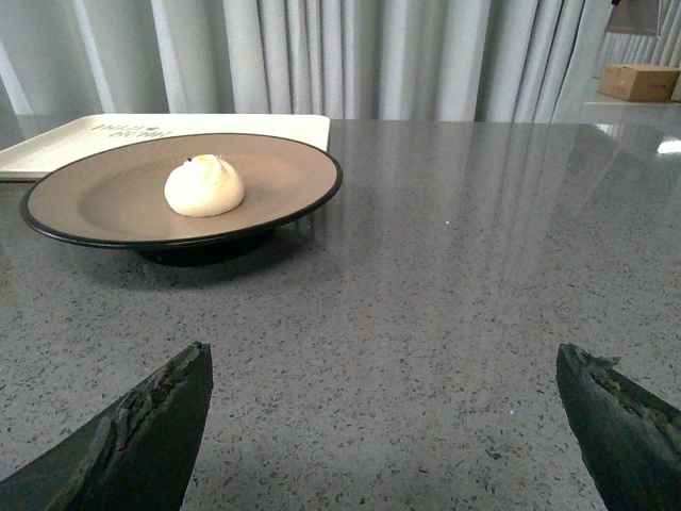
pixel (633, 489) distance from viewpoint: 3.0 in.
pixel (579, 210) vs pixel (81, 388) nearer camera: Pixel (81, 388).
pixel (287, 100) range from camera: 27.5 in.
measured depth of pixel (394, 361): 8.6 in.
